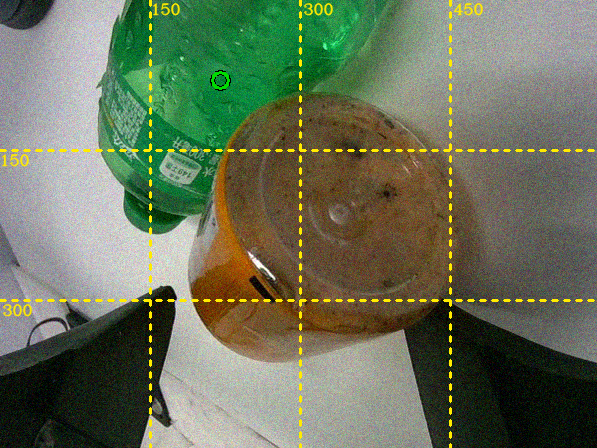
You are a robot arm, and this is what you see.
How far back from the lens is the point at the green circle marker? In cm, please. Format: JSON {"estimate_cm": 9.9}
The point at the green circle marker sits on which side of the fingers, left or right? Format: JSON {"estimate": "left"}
